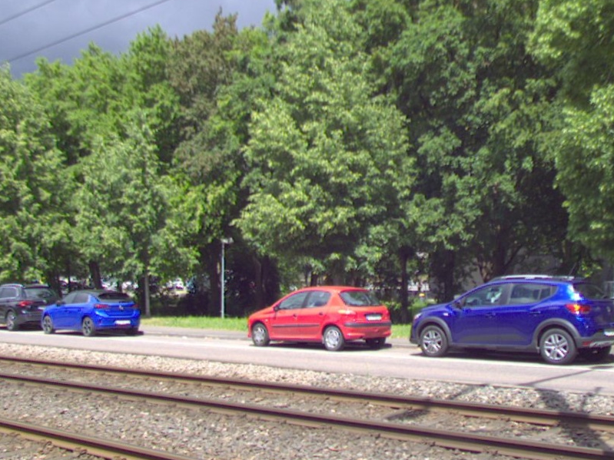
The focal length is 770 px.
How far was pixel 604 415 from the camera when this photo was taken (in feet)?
26.5

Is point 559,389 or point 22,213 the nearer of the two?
point 559,389

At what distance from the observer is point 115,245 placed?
28.0 m

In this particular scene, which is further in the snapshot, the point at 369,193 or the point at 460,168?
the point at 460,168

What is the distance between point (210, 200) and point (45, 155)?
8.16 metres

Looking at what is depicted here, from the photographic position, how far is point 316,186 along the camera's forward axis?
21.2 meters

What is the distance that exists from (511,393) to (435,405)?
1.07 m

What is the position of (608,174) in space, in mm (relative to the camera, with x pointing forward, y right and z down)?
(15850, 6224, -1103)

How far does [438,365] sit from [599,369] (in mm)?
2777

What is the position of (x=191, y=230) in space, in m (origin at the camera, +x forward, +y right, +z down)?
(28.89, -4.31, 0.01)

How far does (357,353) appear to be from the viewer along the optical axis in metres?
16.9

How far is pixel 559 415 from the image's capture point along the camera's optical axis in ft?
25.7

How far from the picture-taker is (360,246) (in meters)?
22.0

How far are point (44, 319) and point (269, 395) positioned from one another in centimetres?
1691

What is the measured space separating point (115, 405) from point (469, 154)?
80.6 ft

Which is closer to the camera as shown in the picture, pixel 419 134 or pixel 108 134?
pixel 419 134

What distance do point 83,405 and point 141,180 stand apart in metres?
19.9

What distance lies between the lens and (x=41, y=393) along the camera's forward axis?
37.3 ft

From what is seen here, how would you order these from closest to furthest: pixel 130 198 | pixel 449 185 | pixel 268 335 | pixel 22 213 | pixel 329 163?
pixel 268 335, pixel 329 163, pixel 449 185, pixel 130 198, pixel 22 213

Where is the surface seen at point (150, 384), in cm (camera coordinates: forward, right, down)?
(1224, -252, 242)

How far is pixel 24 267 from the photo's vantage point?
34.1 metres

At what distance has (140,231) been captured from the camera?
2821cm

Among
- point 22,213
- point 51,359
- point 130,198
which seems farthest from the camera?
point 22,213
